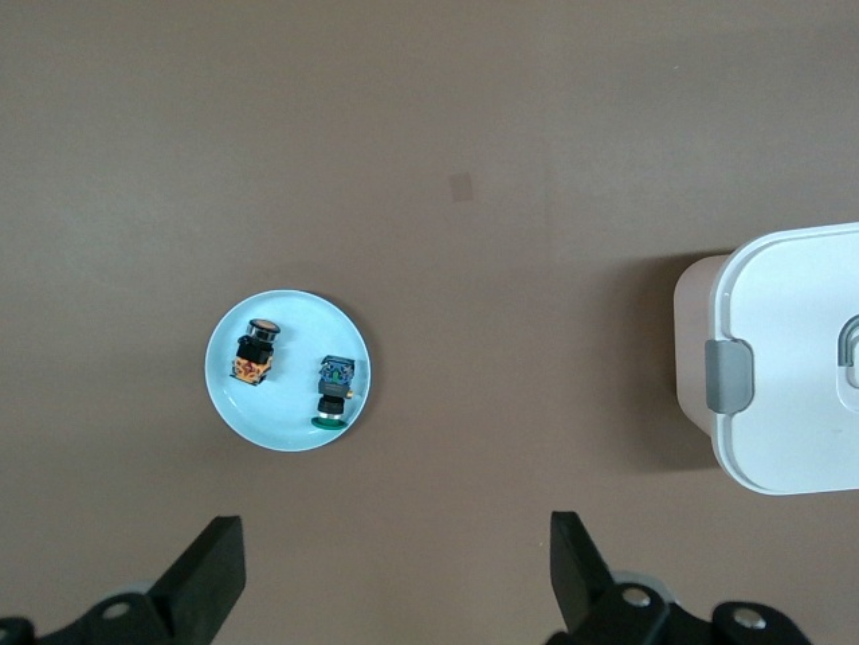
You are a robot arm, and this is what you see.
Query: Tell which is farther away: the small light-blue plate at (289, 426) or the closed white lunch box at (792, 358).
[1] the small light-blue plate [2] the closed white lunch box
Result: 1
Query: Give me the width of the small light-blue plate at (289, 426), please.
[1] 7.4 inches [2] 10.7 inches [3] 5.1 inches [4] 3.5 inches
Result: 1
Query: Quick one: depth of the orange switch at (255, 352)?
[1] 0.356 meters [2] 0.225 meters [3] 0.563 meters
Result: 3
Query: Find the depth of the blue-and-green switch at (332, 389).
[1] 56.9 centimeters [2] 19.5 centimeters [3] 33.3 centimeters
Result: 1
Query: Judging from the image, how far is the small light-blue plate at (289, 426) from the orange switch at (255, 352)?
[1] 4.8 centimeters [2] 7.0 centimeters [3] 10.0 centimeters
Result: 3
